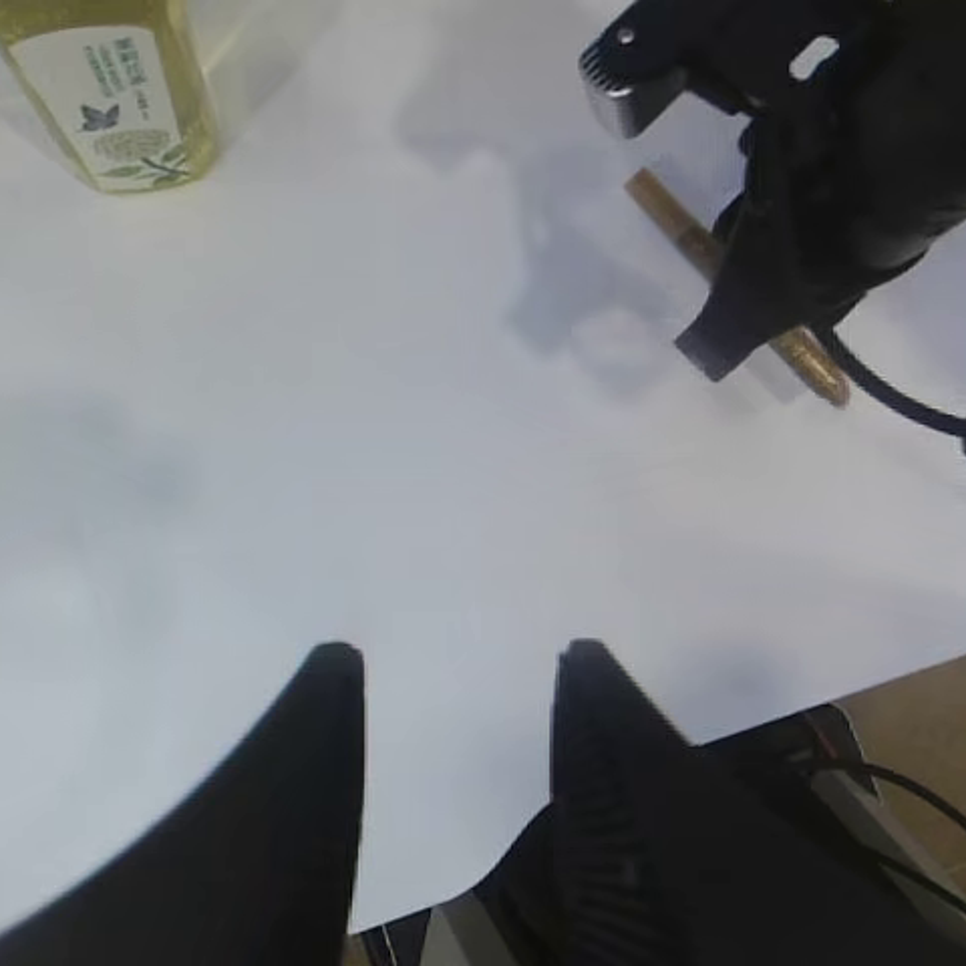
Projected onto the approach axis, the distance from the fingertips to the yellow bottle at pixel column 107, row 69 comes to 0.248 metres.
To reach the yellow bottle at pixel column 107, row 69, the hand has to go left.
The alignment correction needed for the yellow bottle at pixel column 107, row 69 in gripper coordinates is 0.114 metres left and 0.072 metres up.
